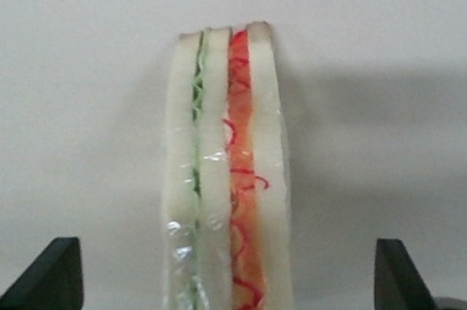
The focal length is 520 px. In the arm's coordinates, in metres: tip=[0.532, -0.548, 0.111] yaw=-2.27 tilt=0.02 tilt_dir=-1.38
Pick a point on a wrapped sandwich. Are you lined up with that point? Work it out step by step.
Wrapped sandwich: at (226, 194)
Where the gripper would land: (237, 207)
Offset right in the image ~ -0.005 m
Offset up in the image ~ 0.005 m
Image right, in the arm's axes = (cos(yaw), sin(yaw)) = (cos(-2.27), sin(-2.27)) = (-0.644, -0.765)
Image up, in the arm's axes = (-sin(yaw), cos(yaw)) = (0.765, -0.644)
Move = offset right * image right + offset up * image up = -0.005 * (-0.644, -0.765) + 0.005 * (0.765, -0.644) = (0.007, 0.001) m
Target = tip + move = (0.532, -0.548) + (0.007, 0.001) = (0.539, -0.547) m
Distance to move = sqrt(0.007**2 + 0.001**2) = 0.007 m
Lined up (within 0.02 m)? 0.007 < 0.02, so yes
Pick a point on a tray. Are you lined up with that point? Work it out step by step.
Tray: at (14, 90)
Where the gripper would land: (237, 207)
Offset right in the image ~ -0.116 m
Offset up in the image ~ 0.034 m
Image right, in the arm's axes = (cos(yaw), sin(yaw)) = (cos(-2.27), sin(-2.27)) = (-0.644, -0.765)
Image up, in the arm's axes = (-sin(yaw), cos(yaw)) = (0.765, -0.644)
Move = offset right * image right + offset up * image up = -0.116 * (-0.644, -0.765) + 0.034 * (0.765, -0.644) = (0.101, 0.067) m
Target = tip + move = (0.532, -0.548) + (0.101, 0.067) = (0.633, -0.481) m
Distance to move = sqrt(0.101**2 + 0.067**2) = 0.121 m
Lined up (within 0.02 m)? 0.121 >= 0.02, so no
